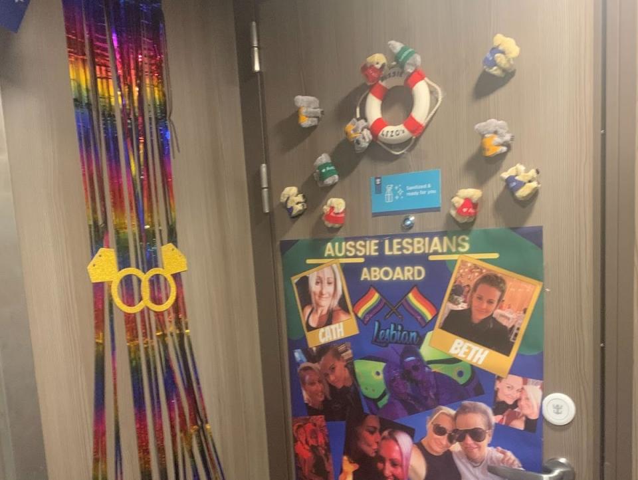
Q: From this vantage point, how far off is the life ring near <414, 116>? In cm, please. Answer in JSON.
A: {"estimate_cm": 129.3}
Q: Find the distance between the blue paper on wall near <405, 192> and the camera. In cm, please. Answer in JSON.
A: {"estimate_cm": 133.9}
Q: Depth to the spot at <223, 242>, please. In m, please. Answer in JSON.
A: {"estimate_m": 1.505}
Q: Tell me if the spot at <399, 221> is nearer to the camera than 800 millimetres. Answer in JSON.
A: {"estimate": false}
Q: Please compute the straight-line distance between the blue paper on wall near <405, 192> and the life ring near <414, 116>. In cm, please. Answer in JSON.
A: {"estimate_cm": 16.6}
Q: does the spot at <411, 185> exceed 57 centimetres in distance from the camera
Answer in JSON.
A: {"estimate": true}
